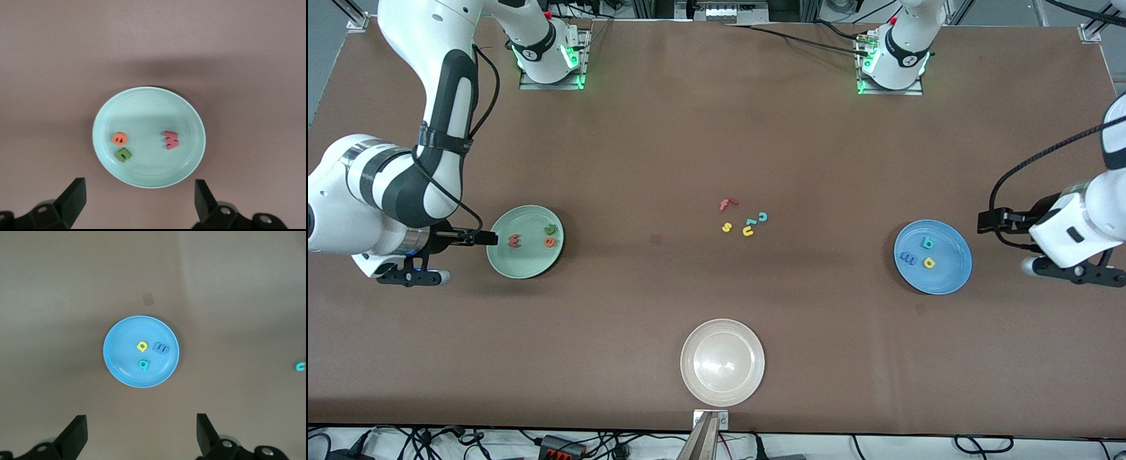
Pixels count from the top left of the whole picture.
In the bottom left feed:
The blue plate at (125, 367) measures 19.9 centimetres across.
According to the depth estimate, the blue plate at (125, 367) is 51.3 centimetres from the camera.
